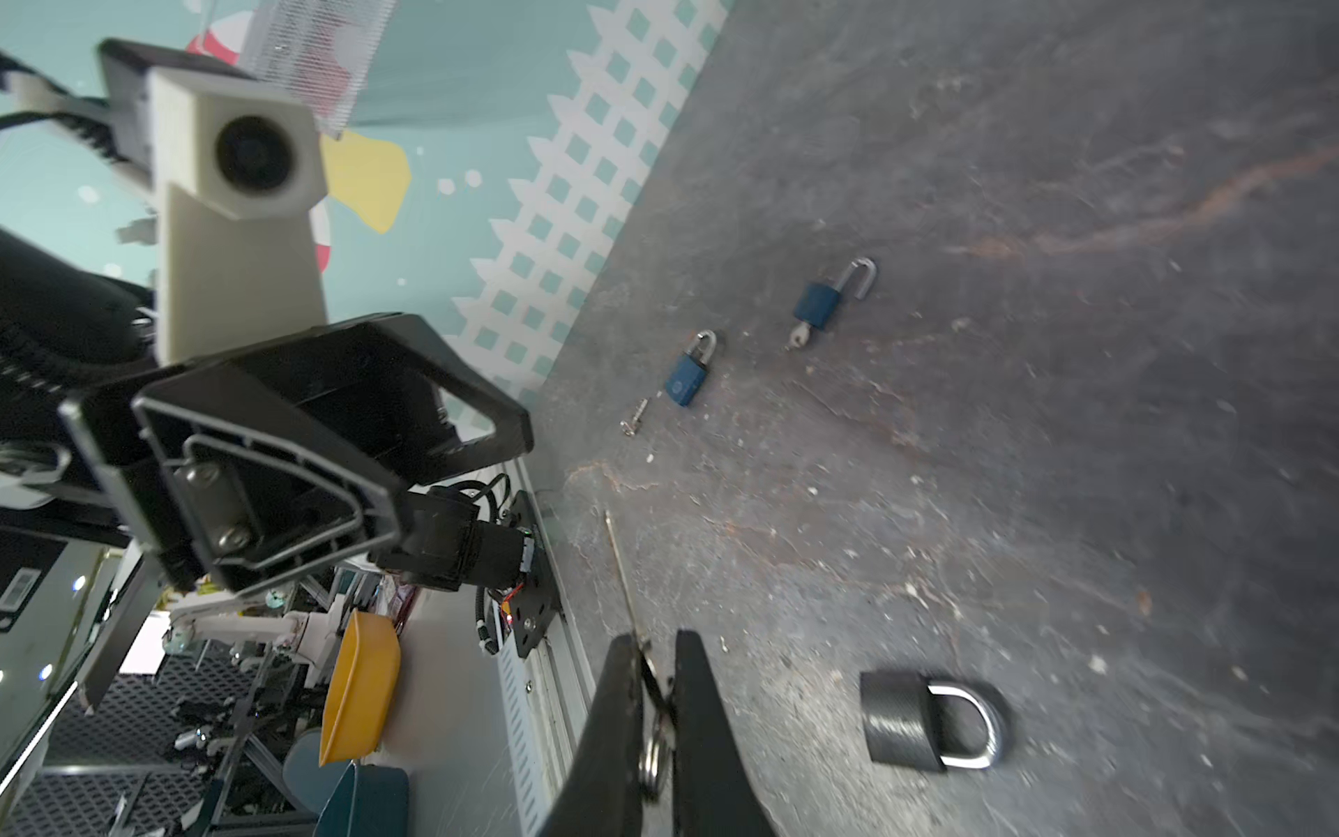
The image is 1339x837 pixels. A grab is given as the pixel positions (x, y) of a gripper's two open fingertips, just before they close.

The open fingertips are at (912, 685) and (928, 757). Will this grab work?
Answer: No

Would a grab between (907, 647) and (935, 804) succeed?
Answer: Yes

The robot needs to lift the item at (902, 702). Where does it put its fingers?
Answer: [[849, 716], [988, 723]]

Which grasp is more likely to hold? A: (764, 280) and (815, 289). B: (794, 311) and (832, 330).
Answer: B

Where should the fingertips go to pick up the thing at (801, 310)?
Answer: [[791, 312], [838, 327]]

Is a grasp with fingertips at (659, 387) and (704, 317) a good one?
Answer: No

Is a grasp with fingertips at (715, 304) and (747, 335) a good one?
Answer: No

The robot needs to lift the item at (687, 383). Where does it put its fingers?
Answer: [[673, 407], [722, 330]]

